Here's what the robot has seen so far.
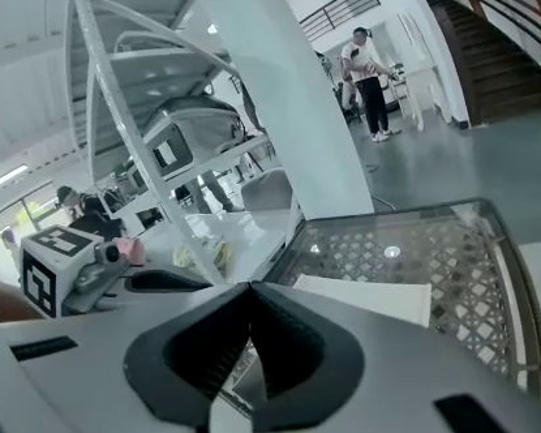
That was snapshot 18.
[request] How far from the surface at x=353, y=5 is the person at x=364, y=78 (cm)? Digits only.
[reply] 333.6
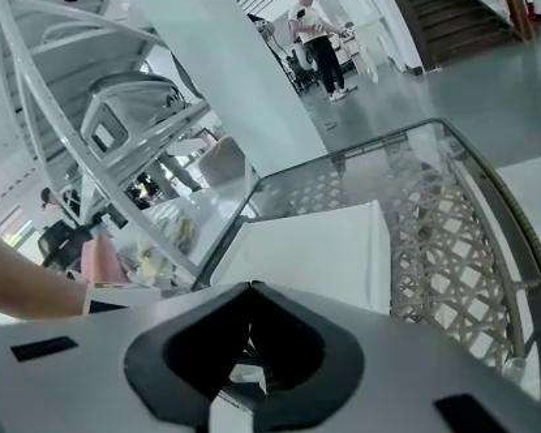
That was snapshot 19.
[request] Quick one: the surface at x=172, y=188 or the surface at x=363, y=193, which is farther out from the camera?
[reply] surface at x=172, y=188
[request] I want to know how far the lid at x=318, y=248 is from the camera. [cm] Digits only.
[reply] 25.5
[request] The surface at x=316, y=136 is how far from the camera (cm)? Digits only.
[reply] 74.8
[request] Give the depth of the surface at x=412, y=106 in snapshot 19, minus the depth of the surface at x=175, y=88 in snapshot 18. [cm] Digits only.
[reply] 48.6
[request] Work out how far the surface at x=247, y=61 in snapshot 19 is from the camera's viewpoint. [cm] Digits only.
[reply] 46.2
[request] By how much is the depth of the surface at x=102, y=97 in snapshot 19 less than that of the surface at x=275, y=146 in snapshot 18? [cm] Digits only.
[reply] 30.4
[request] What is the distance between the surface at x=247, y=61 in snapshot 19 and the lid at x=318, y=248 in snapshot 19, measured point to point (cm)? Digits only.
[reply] 54.7
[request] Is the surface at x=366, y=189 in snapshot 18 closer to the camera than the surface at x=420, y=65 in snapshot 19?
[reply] yes
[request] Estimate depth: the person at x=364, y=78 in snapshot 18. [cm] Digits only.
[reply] 195.4
